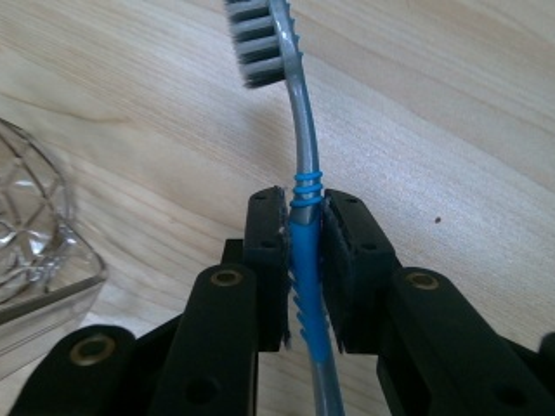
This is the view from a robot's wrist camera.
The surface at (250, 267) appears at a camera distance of 7.9 centimetres.
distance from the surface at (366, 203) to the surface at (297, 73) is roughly 6.3 centimetres
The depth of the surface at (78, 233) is 13.9 centimetres.
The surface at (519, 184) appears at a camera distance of 13.8 centimetres.
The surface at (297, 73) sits 9.1 centimetres from the camera.
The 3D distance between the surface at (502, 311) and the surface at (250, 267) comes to 10.3 centimetres.
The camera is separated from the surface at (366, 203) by 13.8 centimetres.
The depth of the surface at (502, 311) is 13.3 centimetres.
